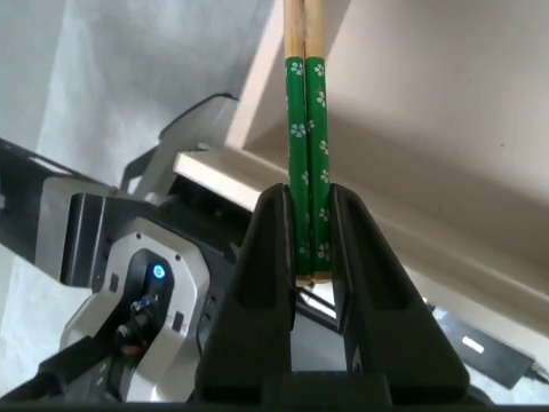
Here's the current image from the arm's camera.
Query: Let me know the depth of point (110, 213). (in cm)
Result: about 24.5 centimeters
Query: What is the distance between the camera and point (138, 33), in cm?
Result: about 94.1 centimeters
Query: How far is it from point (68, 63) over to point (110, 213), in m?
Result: about 1.024 meters
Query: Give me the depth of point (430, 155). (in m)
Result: about 0.411 meters
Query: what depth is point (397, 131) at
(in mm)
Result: about 420 millimeters
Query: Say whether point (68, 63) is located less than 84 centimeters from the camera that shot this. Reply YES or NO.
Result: NO
